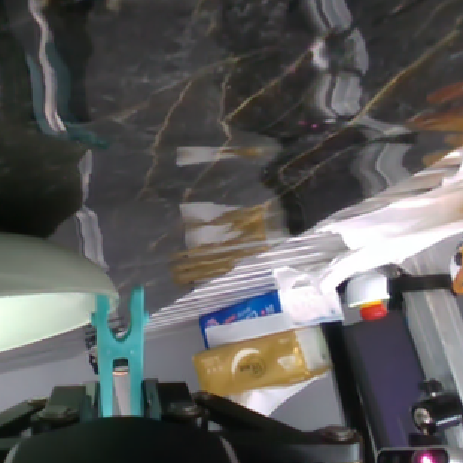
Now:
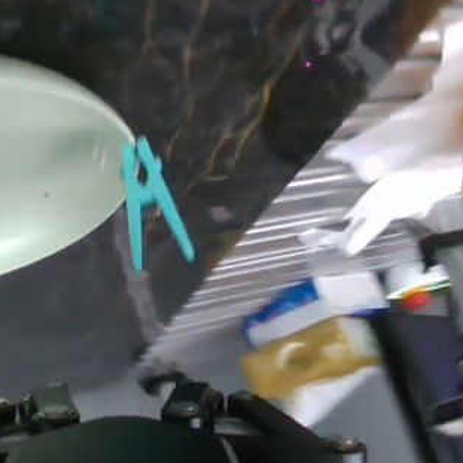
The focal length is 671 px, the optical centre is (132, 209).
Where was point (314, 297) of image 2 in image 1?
[276, 309]
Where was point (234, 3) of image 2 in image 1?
[249, 159]
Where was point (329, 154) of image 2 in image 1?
[319, 229]
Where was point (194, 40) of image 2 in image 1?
[197, 183]
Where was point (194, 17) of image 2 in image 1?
[201, 170]
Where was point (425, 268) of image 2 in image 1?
[392, 304]
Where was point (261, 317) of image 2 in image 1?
[220, 318]
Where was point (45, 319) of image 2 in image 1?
hidden
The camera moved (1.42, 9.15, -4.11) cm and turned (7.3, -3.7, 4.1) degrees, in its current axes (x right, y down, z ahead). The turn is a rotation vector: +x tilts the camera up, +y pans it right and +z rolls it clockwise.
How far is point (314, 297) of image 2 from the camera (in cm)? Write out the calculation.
Same point in image 1: (276, 309)
Lens distortion: small
With the camera's turn undone = (276, 309) rotated by (-7.3, 3.7, -4.1) degrees = (337, 388)
Disparity in y = 388 − 297 = 91 px
Pixels from centre = 388 − 209 = 179 px
Depth = (focal length × move down − pixels from centre × move ahead) / disparity = (671 × 9.15 − 179 × (-4.11)) / 91 = (6139.65 − (-735.69)) / 91 = 6875.34 / 91 = 75.6 cm
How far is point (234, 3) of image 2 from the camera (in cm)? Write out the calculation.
Same point in image 1: (249, 159)
Lens distortion: small
With the camera's turn undone = (249, 159) rotated by (-7.3, 3.7, -4.1) degrees = (293, 235)
Disparity in y = 235 − 3 = 232 px
Pixels from centre = 235 − 209 = 26 px
Depth = (focal length × move down − pixels from centre × move ahead) / disparity = (671 × 9.15 − 26 × (-4.11)) / 232 = (6139.65 − (-106.86)) / 232 = 6246.51 / 232 = 26.9 cm
